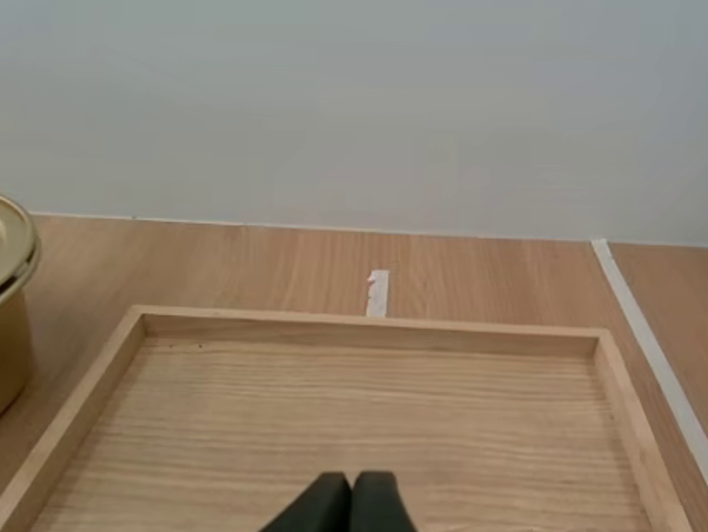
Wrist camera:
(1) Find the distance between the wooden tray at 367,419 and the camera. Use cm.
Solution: Approximately 30.1 cm
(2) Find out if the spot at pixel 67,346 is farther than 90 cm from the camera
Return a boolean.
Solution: False
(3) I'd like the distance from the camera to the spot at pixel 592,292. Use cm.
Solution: Approximately 41.4 cm
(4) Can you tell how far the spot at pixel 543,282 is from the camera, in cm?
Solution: Approximately 42.5 cm
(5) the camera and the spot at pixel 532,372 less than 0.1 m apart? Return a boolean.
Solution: False
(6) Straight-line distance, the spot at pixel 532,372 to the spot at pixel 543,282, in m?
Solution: Approximately 0.111 m
